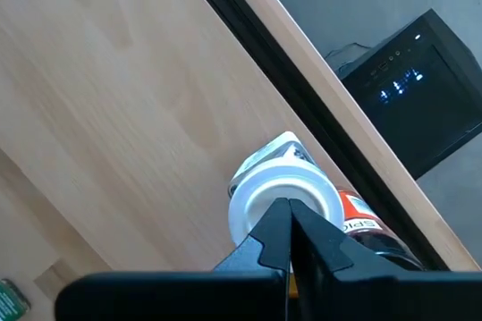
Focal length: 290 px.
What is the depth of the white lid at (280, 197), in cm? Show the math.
True size ≈ 4.1 cm
Opposite edges: (229, 206), (335, 189)
Size in the image = √((335 - 229)² + (206 - 189)²) = 107 px
Distance from the camera = focal length × true size / size in the image = 290 × 4.1 / 107 = 11.1 cm
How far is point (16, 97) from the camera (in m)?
0.21
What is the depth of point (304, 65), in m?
0.23
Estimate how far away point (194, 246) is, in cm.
22.7
